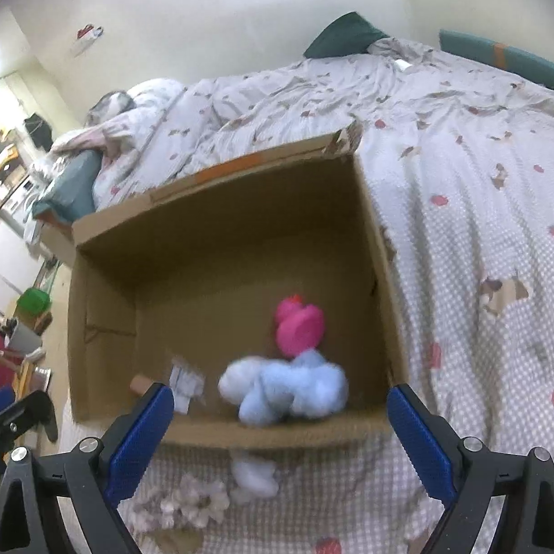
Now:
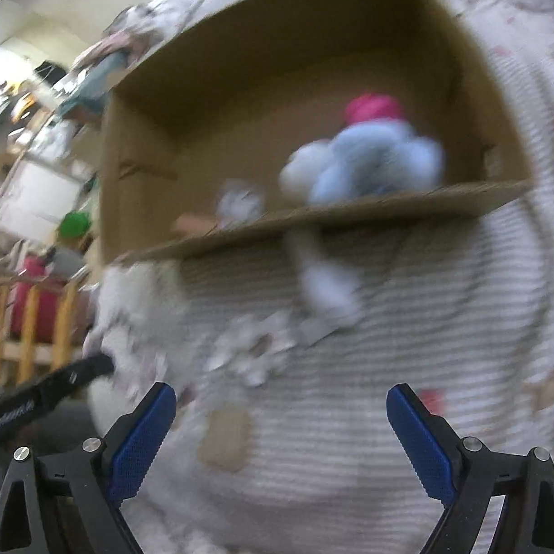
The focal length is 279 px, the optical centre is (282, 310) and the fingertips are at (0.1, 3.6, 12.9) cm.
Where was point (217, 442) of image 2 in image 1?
[174, 544]
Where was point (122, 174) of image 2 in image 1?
[87, 338]
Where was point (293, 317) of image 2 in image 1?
[228, 485]
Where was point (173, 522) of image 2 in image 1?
out of view
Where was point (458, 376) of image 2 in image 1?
[353, 529]
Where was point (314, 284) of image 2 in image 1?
[242, 475]
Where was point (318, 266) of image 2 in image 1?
[244, 462]
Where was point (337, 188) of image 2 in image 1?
[259, 413]
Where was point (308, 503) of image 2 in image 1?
out of view
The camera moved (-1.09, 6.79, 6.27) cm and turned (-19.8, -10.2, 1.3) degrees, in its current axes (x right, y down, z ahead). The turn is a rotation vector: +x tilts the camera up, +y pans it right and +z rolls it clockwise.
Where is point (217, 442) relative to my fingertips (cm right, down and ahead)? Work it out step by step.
Same point in image 1: (174, 544)
Lens distortion: too large to triangulate
Depth by eye ≈ 18.7 cm
Right of the camera ≈ -4.8 cm
Down from the camera ≈ 9.8 cm
Offset = (right, down, depth) - fingertips = (-4.8, 9.8, 18.7) - (0.1, 3.6, 12.9) = (-4.9, 6.2, 5.8) cm
Between the fingers? no
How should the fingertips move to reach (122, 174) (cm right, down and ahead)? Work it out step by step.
Same point in image 1: (87, 338)
Lens distortion: too large to triangulate
Depth by eye ≈ 19.7 cm
Right of the camera ≈ -14.2 cm
Down from the camera ≈ -12.2 cm
Offset = (right, down, depth) - fingertips = (-14.2, -12.2, 19.7) - (0.1, 3.6, 12.9) = (-14.3, -15.8, 6.8) cm
Between the fingers? no
